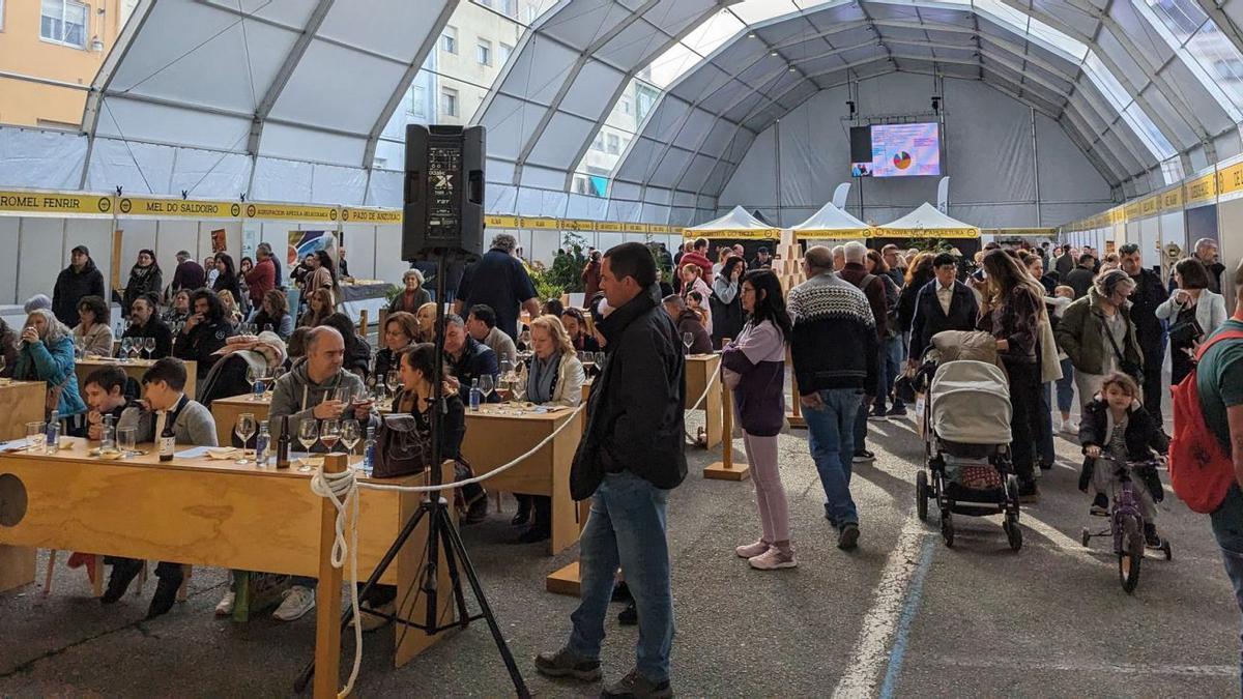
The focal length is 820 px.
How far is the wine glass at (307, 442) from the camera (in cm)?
327.9
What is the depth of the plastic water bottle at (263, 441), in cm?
328.1
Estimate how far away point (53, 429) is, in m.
3.582
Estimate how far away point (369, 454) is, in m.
3.385
